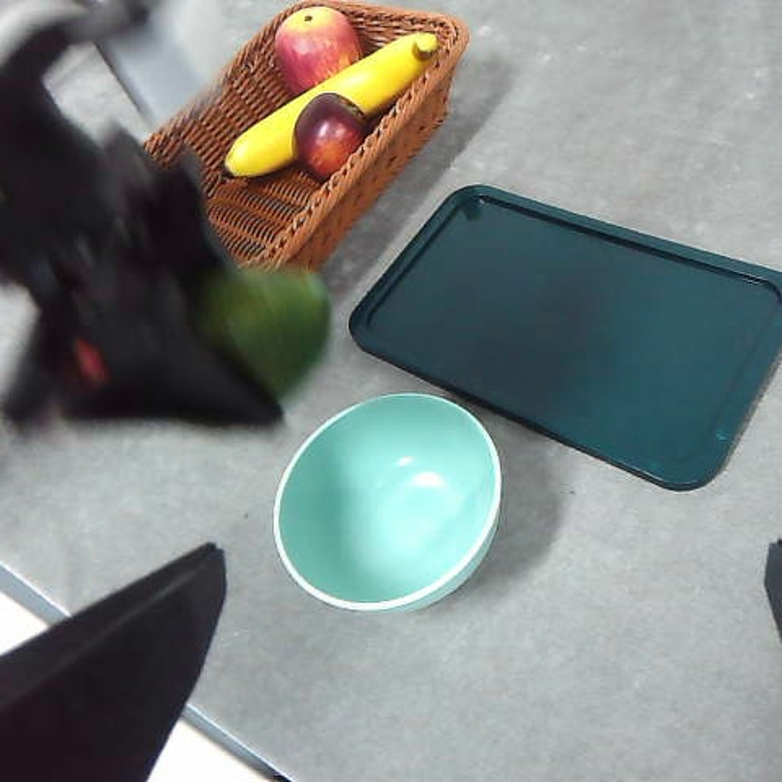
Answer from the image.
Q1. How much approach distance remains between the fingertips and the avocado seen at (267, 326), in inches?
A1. About 7.1 in.

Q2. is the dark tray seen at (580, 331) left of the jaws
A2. No.

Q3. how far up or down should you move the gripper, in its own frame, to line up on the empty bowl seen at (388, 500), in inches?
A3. It's 5.6 in down.

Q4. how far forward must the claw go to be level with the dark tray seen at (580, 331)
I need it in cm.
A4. The dark tray seen at (580, 331): 34.7 cm.

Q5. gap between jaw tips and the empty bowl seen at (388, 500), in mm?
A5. My estimate: 311 mm.

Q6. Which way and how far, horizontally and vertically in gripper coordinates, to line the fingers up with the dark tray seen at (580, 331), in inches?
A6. It's 2.1 in right and 2.5 in down.

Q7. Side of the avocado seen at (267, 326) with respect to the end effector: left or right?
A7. Left for the avocado seen at (267, 326).

